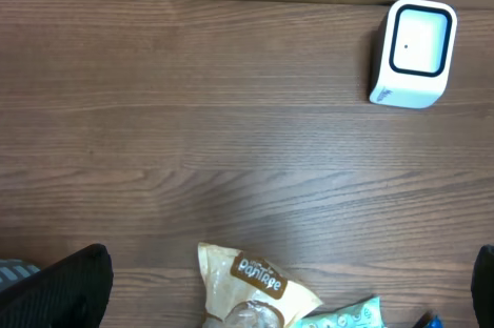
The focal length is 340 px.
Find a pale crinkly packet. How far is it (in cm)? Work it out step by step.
Pixel: (258, 301)
Edge pixels: (205, 287), (305, 287)
Apparent size = 305 − 205 = 100 px
Actual size ≈ 11.3 cm
Depth = focal length × actual size / apparent size = 340 × 11.3 / 100 = 38.4 cm
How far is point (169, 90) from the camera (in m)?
0.475
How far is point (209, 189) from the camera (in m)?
0.451
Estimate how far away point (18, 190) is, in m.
0.437
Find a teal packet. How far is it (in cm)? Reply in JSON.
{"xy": [363, 310], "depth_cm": 40.9}
